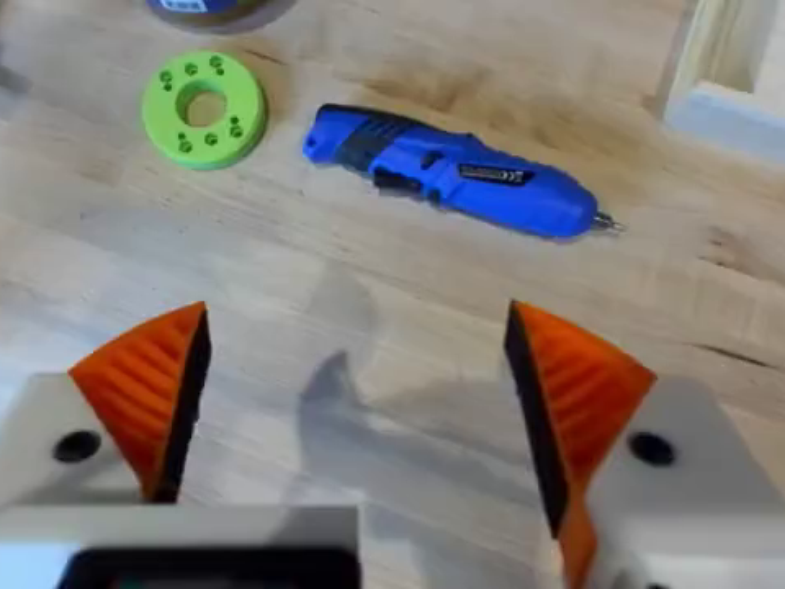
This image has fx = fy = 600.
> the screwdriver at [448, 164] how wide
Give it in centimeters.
5.3 centimeters
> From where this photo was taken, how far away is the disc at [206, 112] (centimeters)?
45.5 centimeters
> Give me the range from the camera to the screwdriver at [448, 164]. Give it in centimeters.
40.1 centimeters
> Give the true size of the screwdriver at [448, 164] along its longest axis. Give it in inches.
8.8 inches
